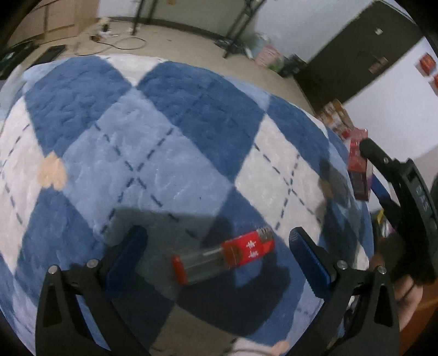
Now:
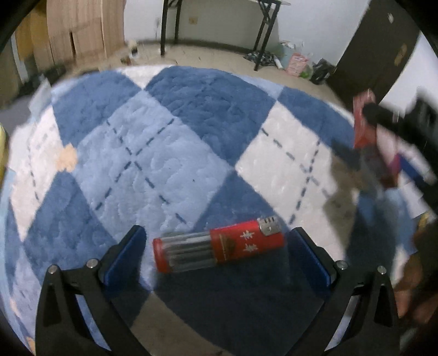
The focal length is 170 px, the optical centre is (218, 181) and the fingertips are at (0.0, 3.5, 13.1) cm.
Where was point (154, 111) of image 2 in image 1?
[150, 117]
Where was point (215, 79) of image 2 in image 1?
[210, 84]
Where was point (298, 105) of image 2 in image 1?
[282, 117]
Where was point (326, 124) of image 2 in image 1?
[305, 136]
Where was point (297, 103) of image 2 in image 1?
[282, 114]
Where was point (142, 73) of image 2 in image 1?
[132, 66]
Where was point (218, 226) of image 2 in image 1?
[226, 239]
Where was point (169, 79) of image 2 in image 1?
[164, 78]
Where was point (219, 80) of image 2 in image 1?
[215, 86]
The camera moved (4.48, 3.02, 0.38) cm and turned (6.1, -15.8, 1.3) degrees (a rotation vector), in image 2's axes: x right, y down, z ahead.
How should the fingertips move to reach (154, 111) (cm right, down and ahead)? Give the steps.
In image 1: (150, 117)
Lens distortion: significant, but it mostly cancels in the depth
Without the rotation = (150, 117) rotated by (-6.1, 15.8, -1.3) degrees = (200, 141)
Disparity in x = 200 - 154 = 46 px
Pixels from centre = 200 - 218 = -18 px
Depth = (focal length * move right - pixels from centre * move ahead) / disparity = (170 * 4.48 - (-18) * 0.38) / 46 = (761.6 - (-6.84)) / 46 = 768.44 / 46 = 16.7 cm
Right of the camera: about -7.1 cm
Down from the camera: about -7.7 cm
Offset = (right, down, depth) - fingertips = (-7.1, -7.7, 16.7) - (0.0, 3.5, 13.1) = (-7.1, -11.2, 3.6) cm
Between the fingers? no
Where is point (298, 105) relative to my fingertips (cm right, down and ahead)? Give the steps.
In image 1: (282, 117)
Lens distortion: too large to triangulate
Estimated depth: about 18.9 cm
Right of the camera: about 10.4 cm
Down from the camera: about -10.0 cm
Offset = (right, down, depth) - fingertips = (10.4, -10.0, 18.9) - (0.0, 3.5, 13.1) = (10.4, -13.5, 5.8) cm
Between the fingers? no
